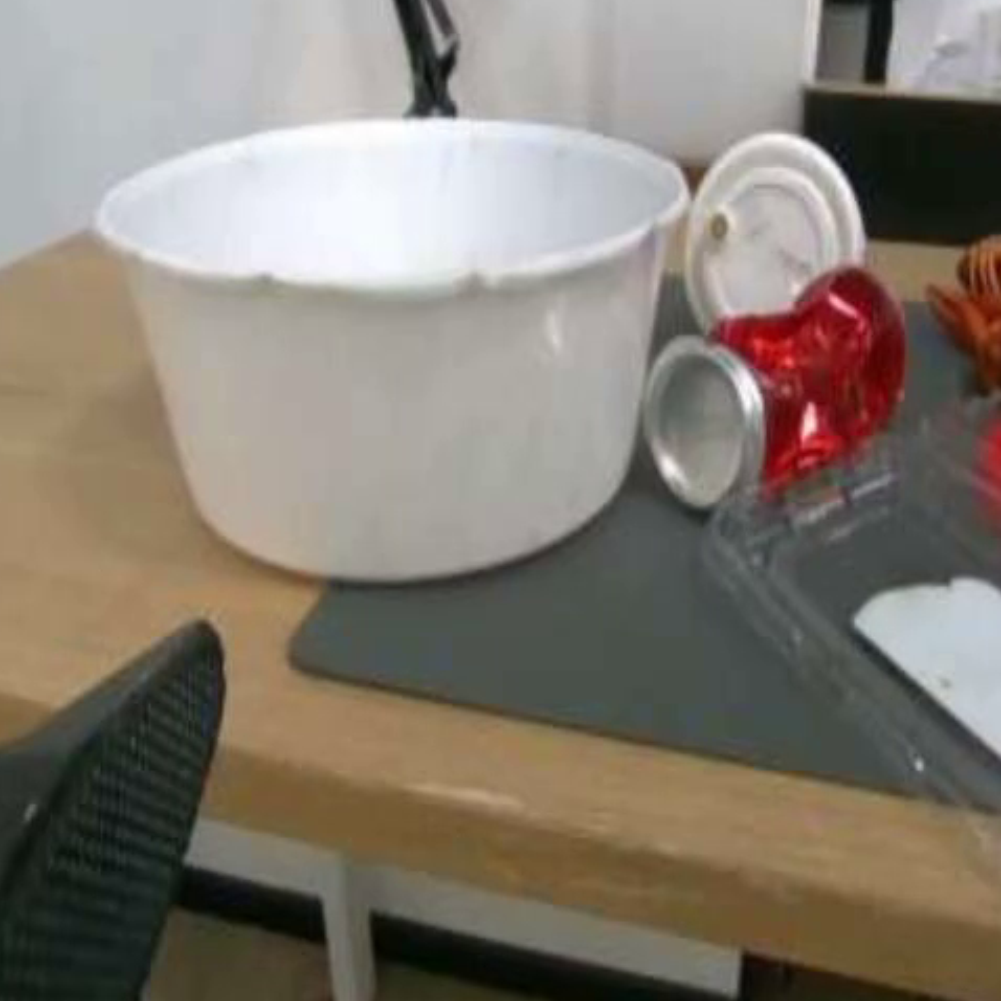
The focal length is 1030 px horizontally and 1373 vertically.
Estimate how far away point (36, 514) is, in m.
0.41
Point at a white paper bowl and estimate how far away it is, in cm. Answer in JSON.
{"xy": [396, 313], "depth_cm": 31.0}
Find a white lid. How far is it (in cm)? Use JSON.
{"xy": [773, 223], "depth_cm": 49.4}
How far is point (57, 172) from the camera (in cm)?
103.3
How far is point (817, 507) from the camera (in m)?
0.38
